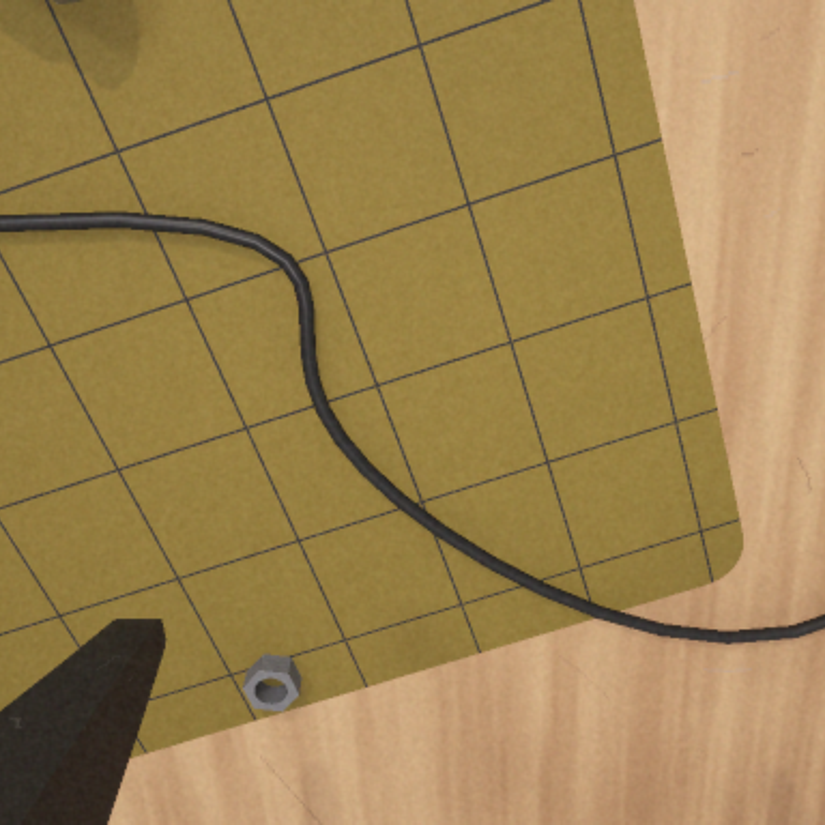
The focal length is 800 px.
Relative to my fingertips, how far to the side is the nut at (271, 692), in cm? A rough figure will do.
Left by 6 centimeters
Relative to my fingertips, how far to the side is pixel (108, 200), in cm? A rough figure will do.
Left by 8 centimeters
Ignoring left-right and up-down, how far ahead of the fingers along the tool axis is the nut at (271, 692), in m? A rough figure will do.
0.06 meters
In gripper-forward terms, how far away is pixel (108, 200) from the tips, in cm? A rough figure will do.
8 centimeters
